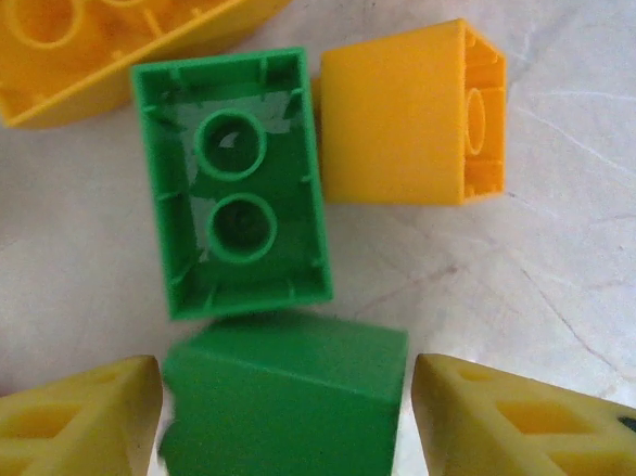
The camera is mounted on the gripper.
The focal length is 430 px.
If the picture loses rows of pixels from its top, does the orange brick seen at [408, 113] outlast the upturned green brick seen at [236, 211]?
No.

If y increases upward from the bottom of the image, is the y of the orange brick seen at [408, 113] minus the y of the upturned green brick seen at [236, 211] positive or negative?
Positive.

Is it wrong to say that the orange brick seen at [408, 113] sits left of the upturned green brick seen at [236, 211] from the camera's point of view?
Yes.

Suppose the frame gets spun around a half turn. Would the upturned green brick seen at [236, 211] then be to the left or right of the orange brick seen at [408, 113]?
Right.

